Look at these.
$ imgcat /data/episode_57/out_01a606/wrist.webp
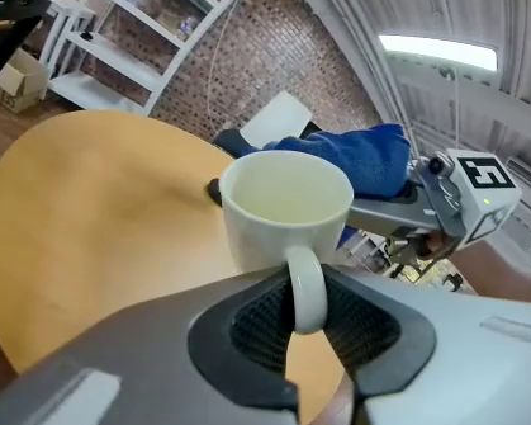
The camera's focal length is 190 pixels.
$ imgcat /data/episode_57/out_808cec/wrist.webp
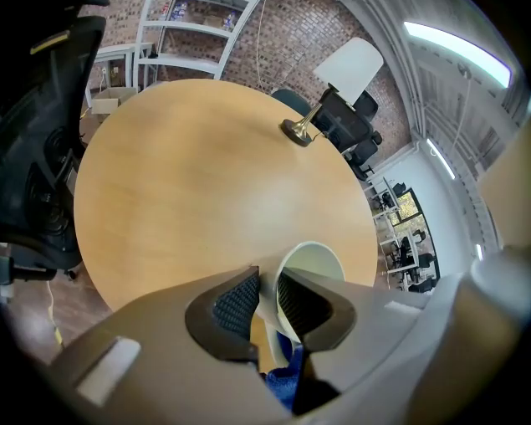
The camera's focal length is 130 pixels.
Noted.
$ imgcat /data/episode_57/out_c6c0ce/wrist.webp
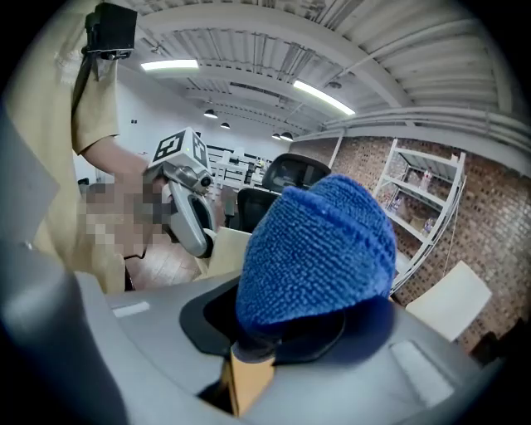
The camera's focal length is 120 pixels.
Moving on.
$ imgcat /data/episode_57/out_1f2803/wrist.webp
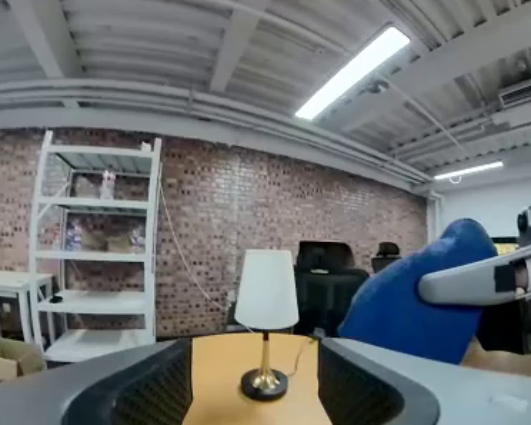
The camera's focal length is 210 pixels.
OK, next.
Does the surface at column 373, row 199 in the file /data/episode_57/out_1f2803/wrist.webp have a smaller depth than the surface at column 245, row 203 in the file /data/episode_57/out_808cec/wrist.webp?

no

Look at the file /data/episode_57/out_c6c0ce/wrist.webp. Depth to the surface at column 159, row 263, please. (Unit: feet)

3.0 feet

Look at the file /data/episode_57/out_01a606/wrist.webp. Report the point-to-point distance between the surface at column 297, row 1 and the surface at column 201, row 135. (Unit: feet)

6.8 feet

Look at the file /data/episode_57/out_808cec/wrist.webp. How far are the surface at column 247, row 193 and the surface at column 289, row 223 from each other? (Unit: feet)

0.3 feet

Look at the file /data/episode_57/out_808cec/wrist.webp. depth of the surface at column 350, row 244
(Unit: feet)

1.0 feet

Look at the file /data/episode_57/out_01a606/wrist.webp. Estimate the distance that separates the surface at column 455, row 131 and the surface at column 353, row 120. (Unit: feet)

6.1 feet

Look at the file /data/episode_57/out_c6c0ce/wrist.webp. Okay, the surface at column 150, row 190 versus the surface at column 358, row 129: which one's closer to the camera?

the surface at column 150, row 190

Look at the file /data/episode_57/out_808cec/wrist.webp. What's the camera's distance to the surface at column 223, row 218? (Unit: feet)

0.6 feet

